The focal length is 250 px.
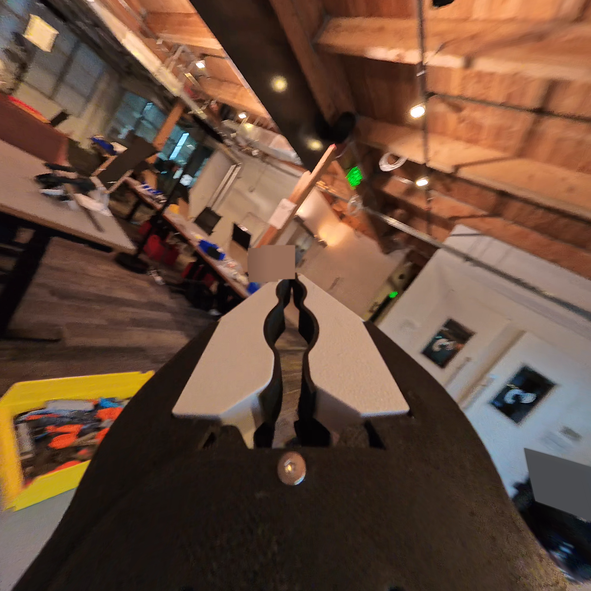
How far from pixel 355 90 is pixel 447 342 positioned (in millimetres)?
3928

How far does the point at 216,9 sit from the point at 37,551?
10.120 feet

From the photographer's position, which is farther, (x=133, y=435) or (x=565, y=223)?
(x=565, y=223)

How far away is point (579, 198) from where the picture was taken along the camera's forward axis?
88.80 inches

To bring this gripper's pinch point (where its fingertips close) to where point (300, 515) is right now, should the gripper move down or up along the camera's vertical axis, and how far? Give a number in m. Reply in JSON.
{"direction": "down", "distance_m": 0.052}

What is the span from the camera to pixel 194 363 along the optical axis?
0.08 meters

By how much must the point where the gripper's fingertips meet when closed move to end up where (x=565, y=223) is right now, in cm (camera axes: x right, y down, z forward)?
(318.7, -83.9, 277.4)

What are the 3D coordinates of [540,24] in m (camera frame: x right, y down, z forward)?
(1.571, -1.737, 1.589)

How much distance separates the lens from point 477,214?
12.194ft

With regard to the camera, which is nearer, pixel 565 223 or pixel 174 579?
pixel 174 579

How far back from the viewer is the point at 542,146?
229.9 cm

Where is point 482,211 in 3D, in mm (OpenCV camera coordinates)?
(2779, -1251, 3685)

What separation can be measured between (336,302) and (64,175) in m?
2.19

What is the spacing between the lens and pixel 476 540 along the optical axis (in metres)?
0.04

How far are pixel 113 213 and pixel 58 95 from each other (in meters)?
2.87

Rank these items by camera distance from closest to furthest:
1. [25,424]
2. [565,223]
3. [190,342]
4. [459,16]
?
[190,342] < [25,424] < [459,16] < [565,223]

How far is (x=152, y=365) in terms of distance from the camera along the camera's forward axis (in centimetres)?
191.8

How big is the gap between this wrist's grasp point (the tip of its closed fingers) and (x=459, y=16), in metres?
2.92

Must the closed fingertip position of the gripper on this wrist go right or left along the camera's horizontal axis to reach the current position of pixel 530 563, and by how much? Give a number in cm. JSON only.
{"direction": "right", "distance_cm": 4.1}

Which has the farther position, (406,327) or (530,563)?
(406,327)

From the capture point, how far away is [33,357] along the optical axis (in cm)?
141.3

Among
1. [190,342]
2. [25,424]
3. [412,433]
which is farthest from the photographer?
[25,424]

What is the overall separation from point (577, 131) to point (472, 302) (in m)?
2.59

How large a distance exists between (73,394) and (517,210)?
178.49 inches

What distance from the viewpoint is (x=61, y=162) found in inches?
78.71

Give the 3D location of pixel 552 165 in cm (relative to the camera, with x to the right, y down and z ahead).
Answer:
(247.9, -124.9, 238.8)

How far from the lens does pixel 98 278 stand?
96.60 inches
